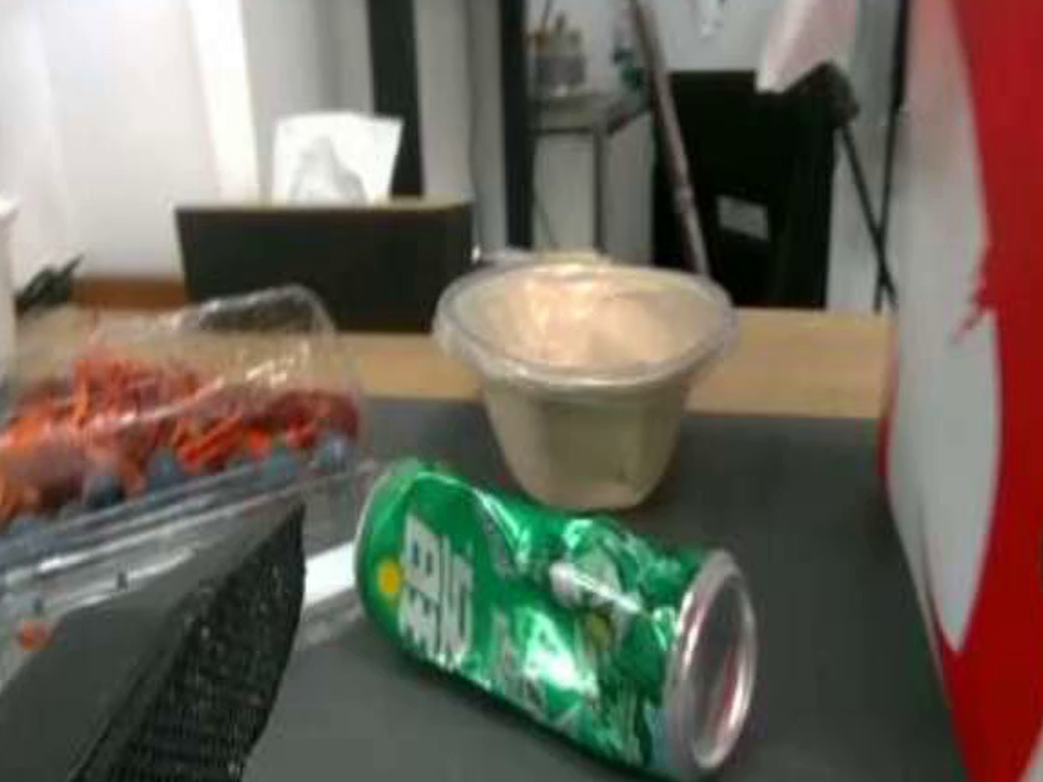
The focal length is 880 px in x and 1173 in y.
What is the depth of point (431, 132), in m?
1.135
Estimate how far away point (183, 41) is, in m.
0.774
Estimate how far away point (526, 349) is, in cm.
55.0
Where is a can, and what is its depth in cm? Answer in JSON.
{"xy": [613, 633], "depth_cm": 29.3}
